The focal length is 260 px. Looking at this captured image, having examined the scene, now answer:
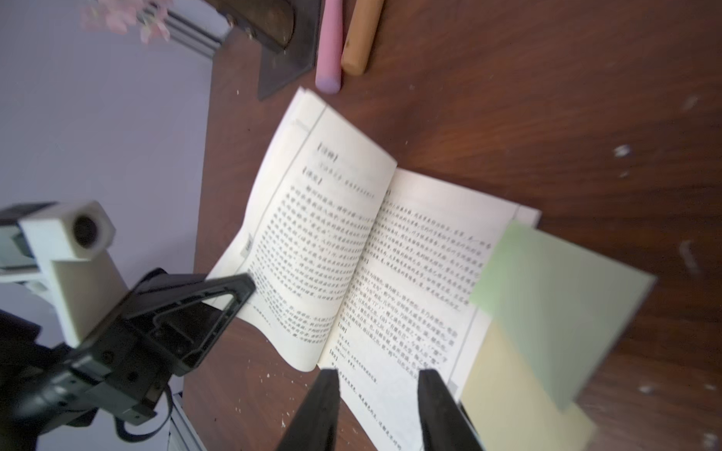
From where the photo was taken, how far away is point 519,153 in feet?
0.511

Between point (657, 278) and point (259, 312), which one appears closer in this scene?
point (657, 278)

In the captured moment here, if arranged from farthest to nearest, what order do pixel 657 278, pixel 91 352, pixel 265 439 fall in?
pixel 265 439, pixel 91 352, pixel 657 278

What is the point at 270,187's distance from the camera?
167mm

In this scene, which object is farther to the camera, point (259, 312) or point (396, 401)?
point (259, 312)

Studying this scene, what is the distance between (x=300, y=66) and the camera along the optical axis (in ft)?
1.101

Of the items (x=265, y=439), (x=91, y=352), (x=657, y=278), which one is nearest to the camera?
(x=657, y=278)

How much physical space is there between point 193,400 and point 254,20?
590 mm

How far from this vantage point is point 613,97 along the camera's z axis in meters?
0.130

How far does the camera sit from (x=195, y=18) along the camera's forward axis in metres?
0.552

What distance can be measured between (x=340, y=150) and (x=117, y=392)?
209 millimetres

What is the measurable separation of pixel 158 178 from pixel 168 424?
0.489 metres

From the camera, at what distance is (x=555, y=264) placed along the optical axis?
0.132 metres

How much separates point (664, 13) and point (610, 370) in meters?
0.160

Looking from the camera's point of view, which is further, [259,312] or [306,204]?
[259,312]

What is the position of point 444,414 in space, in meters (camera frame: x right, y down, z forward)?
(0.023, 0.047, 0.069)

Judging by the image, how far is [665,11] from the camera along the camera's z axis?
0.122m

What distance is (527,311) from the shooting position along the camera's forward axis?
136 mm

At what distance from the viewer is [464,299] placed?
166mm

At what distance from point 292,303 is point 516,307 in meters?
0.148

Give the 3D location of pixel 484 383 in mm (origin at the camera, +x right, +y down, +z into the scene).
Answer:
(74, 88, 154)

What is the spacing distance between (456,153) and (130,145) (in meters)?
0.626

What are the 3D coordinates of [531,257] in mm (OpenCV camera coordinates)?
(94, 16, 142)
